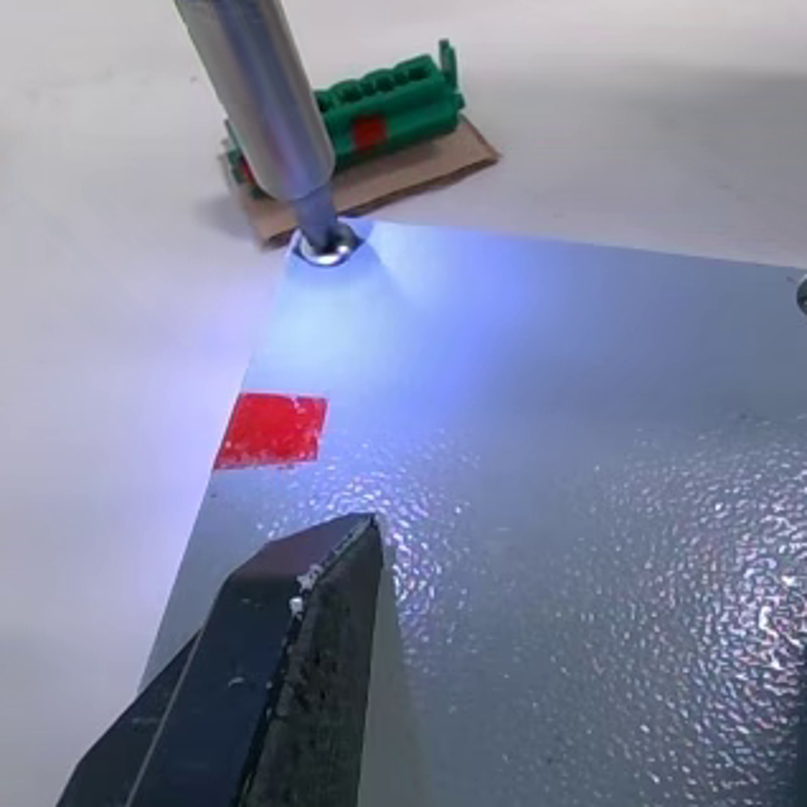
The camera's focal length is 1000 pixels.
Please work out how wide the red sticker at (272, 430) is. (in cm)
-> 1.1 cm
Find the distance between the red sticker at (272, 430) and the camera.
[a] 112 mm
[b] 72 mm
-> a
